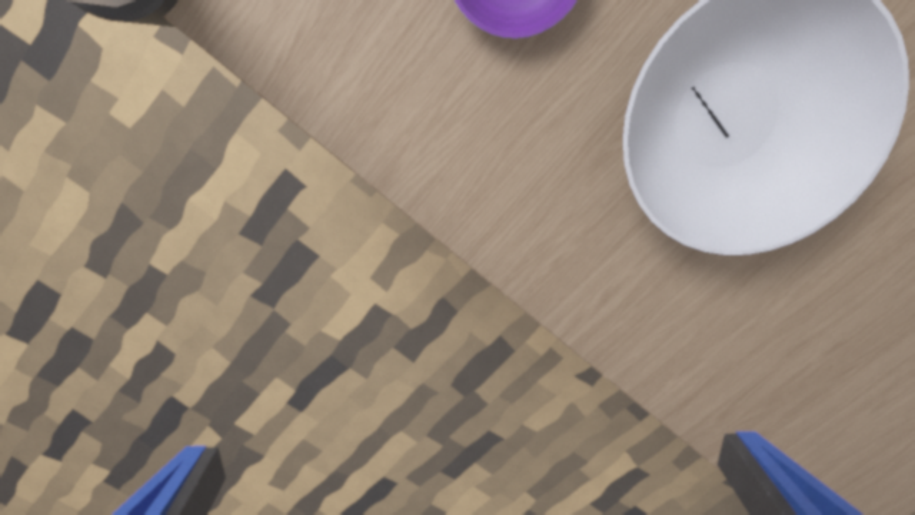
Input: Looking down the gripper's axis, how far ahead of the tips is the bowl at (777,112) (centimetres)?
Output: Approximately 31.4 cm.
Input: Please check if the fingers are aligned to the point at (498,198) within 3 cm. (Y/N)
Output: N
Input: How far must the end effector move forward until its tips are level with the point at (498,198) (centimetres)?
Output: Close to 32.1 cm.
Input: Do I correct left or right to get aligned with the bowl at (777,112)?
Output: Going by the photo, right.
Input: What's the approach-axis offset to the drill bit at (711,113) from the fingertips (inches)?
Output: Approximately 12.3 in.
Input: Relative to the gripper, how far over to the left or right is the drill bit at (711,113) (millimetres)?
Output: About 193 mm to the right, I think.
